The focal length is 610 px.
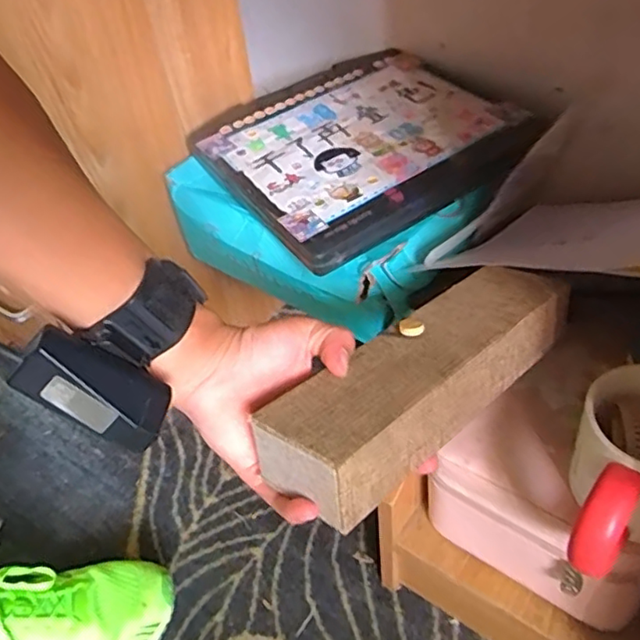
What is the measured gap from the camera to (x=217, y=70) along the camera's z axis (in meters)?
0.678

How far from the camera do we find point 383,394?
32.6 cm

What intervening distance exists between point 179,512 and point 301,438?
0.459 meters

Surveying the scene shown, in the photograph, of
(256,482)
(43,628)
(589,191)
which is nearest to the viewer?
(256,482)

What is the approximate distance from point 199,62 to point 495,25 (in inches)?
13.21

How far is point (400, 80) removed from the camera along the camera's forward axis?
67.2 cm

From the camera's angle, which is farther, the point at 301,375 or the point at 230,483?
the point at 230,483

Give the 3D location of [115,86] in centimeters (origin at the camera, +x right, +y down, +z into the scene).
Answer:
(-19.2, -22.0, 57.5)

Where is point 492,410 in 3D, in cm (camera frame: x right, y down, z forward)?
(13.9, 7.3, 49.2)

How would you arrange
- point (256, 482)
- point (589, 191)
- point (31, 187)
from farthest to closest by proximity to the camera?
point (589, 191) > point (256, 482) > point (31, 187)

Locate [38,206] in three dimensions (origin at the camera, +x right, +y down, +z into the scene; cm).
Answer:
(-11.9, -4.8, 25.8)

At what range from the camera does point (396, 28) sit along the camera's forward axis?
2.482 ft

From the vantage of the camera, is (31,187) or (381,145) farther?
(381,145)

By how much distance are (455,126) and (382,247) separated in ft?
0.537

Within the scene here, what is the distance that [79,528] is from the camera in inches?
27.56

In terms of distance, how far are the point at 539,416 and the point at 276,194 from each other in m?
0.298

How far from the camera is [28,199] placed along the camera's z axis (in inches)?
10.03

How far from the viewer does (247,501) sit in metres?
0.695

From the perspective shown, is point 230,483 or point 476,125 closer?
point 476,125

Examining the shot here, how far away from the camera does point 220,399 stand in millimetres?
334

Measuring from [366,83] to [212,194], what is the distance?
215 millimetres

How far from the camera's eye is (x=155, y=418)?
0.959ft

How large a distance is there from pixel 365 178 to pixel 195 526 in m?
0.422
